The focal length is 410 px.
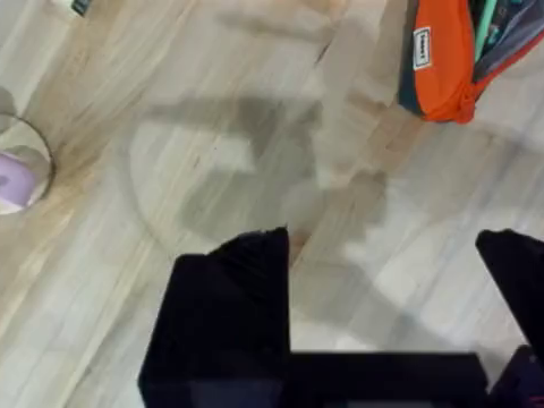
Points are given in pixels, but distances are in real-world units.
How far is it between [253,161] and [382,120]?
147 millimetres

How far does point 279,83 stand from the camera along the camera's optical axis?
43.8cm

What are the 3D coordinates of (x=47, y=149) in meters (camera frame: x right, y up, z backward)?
(-0.226, 0.055, -0.428)

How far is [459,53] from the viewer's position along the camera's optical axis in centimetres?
36.2

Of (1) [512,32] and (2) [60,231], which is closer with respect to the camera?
(1) [512,32]

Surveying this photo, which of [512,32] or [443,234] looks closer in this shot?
[512,32]

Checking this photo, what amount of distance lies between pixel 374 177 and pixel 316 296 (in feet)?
0.48

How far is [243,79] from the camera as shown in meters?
0.44

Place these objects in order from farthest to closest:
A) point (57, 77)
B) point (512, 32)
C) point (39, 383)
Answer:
point (39, 383), point (57, 77), point (512, 32)

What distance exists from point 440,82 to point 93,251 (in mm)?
391

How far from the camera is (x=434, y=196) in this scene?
45.6 cm

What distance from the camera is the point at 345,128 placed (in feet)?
1.46

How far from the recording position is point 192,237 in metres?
0.45

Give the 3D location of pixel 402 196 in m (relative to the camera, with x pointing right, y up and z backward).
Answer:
(0.146, 0.008, -0.455)

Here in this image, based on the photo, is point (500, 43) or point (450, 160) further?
point (450, 160)

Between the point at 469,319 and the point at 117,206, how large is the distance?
41.6 cm

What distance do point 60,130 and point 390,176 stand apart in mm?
350

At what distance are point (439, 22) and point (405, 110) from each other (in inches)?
3.73

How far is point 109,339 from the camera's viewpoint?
0.45 meters

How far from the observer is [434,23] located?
0.39m

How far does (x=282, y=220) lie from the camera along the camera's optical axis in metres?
0.45

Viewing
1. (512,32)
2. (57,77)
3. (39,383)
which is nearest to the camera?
(512,32)

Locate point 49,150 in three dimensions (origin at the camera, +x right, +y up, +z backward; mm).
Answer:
(-227, 55, -433)
